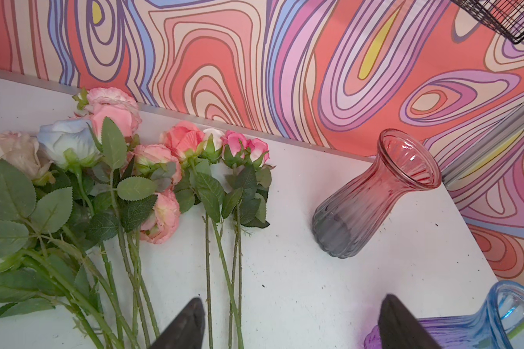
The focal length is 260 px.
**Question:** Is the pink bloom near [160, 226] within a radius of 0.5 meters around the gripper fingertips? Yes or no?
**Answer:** Yes

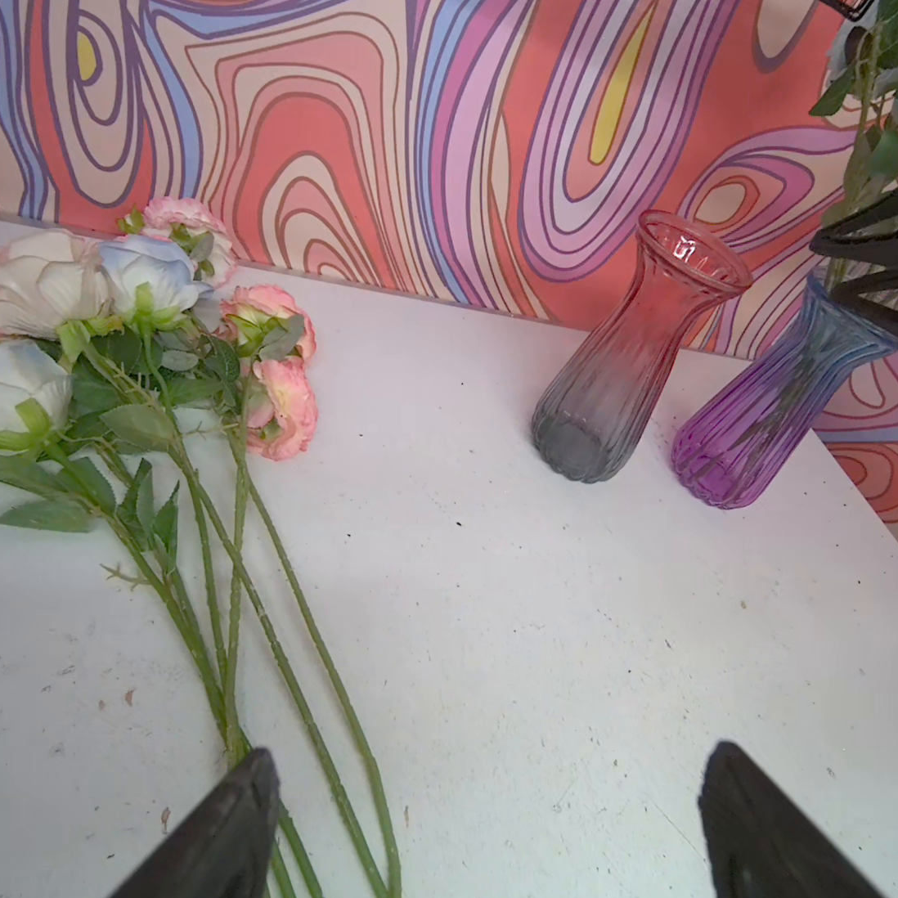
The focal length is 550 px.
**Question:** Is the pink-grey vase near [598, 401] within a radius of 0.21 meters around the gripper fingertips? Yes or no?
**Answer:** No

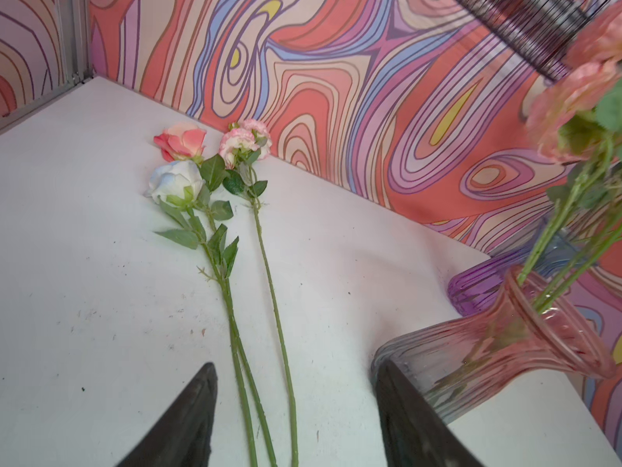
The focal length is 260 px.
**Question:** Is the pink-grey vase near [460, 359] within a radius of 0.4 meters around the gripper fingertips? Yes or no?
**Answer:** Yes

